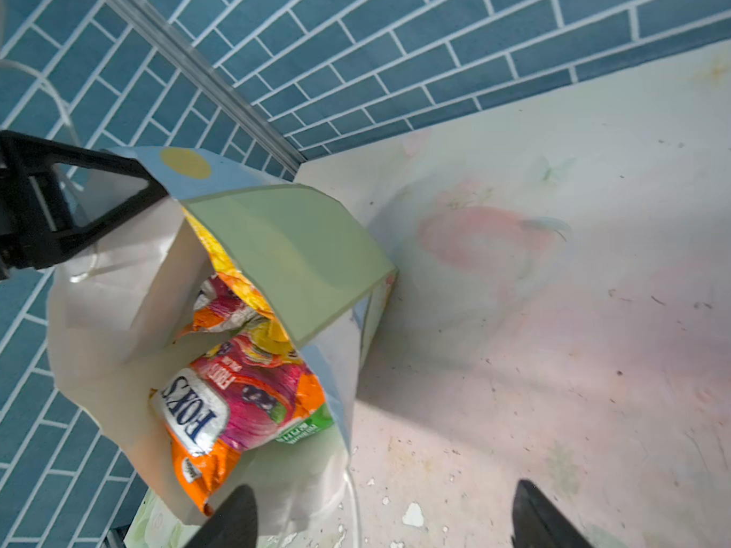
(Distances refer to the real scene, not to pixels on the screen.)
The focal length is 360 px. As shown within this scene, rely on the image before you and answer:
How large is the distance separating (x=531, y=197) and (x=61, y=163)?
0.386m

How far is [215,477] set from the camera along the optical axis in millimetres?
214

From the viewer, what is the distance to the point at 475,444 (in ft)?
0.981

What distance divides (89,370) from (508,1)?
500 millimetres

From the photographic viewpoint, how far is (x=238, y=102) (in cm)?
72.7

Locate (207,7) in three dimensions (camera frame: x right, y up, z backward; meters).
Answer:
(-0.232, 0.370, -0.569)

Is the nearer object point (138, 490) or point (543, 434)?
point (543, 434)

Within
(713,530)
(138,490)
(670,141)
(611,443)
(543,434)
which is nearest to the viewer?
(713,530)

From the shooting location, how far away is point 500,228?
1.270 ft

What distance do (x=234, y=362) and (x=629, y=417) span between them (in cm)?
28.0

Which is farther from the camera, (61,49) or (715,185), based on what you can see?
(61,49)

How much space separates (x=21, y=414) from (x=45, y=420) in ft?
0.096

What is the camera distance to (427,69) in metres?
0.509

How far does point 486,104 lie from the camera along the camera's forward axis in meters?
0.516

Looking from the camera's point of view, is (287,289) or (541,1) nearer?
(287,289)

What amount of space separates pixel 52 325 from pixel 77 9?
1.869 feet

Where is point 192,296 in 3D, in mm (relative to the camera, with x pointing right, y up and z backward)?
(-139, -18, -297)

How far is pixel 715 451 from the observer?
20.8 cm

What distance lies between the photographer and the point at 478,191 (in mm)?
432

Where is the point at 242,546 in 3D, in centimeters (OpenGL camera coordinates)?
(-2.8, -5.9, -8.1)

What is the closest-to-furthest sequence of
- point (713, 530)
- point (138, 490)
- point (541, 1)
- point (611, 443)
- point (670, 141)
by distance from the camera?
point (713, 530) → point (611, 443) → point (670, 141) → point (541, 1) → point (138, 490)

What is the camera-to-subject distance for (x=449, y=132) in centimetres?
51.7

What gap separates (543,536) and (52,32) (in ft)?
2.555
